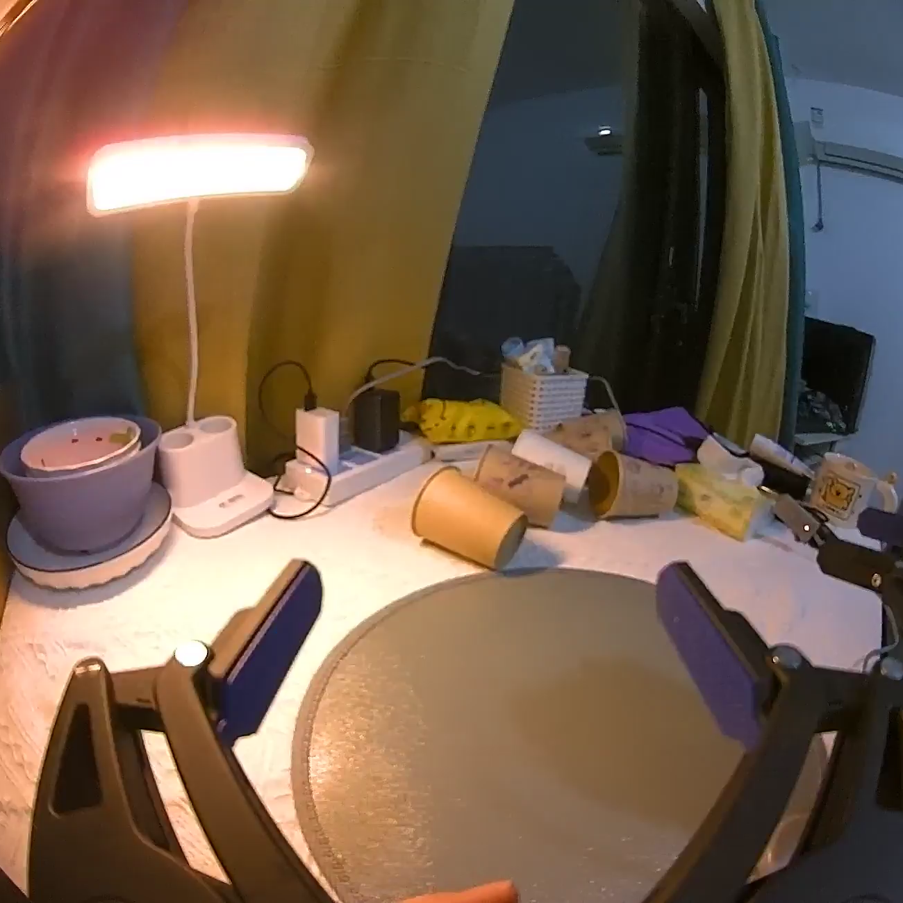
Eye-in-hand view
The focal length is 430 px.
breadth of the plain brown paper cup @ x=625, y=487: 2.4 inches
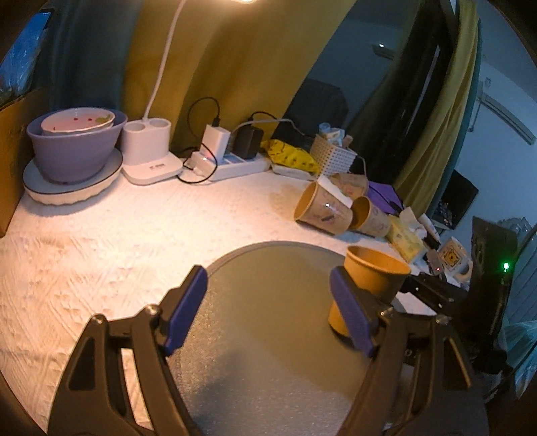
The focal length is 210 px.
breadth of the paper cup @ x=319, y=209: 2.3 inches
